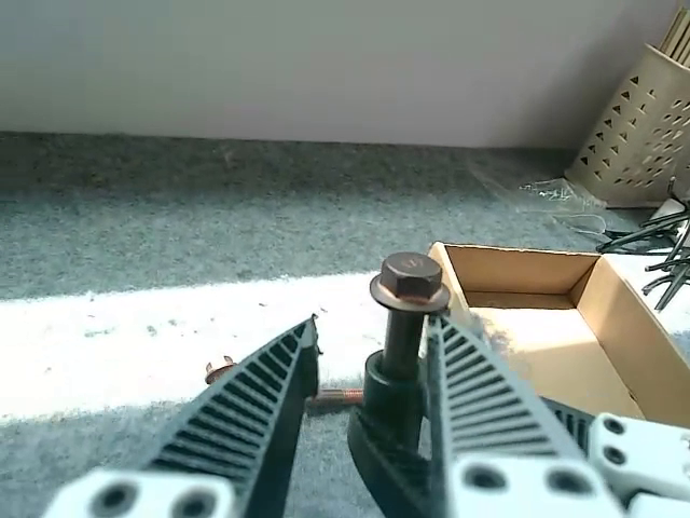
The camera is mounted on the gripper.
The camera sees point x=426, y=146 at a depth of 55 cm.
From where the picture was taken, point x=46, y=467 is about 23 cm away.
The z-distance from the camera to point x=472, y=35 is 47 cm.
Of point x=377, y=363 and point x=541, y=216, the one farther from the camera is point x=541, y=216.
Relative to the camera, point x=264, y=149 sits at a depth of 47 cm.
The camera sees point x=157, y=196 at a depth of 38 cm.
